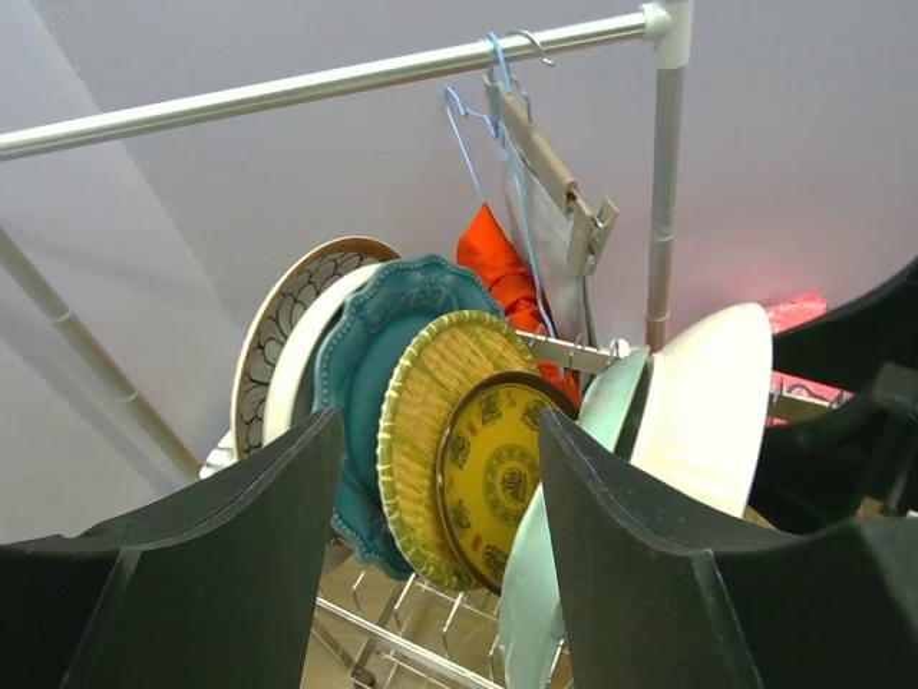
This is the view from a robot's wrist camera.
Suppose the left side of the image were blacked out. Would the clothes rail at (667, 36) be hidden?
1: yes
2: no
2
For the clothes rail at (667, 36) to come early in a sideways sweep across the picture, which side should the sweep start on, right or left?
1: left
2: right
2
